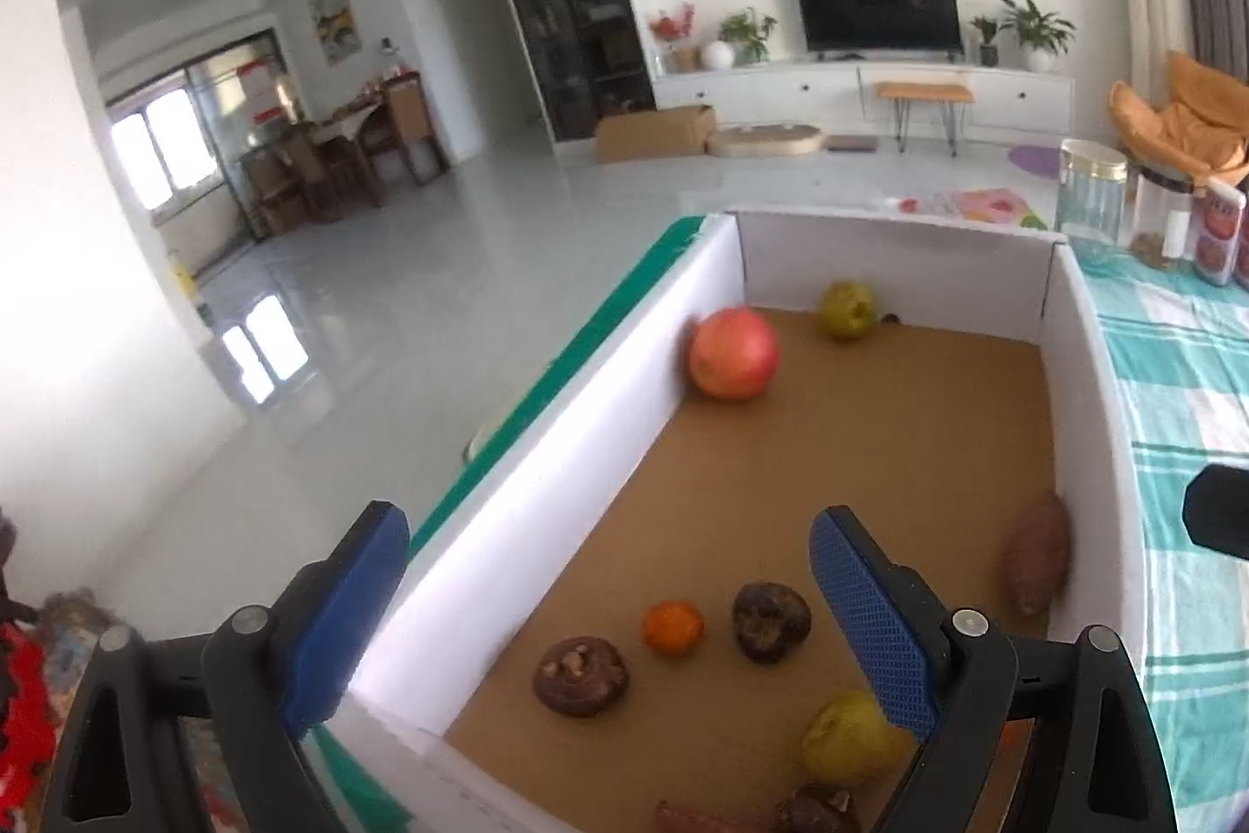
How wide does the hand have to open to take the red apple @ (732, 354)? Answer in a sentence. It's about 0.069 m across.
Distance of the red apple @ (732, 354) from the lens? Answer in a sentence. Its depth is about 0.364 m.
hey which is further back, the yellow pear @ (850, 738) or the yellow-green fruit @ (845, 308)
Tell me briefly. The yellow-green fruit.
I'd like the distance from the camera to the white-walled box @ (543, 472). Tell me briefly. Depth: 0.287 m.
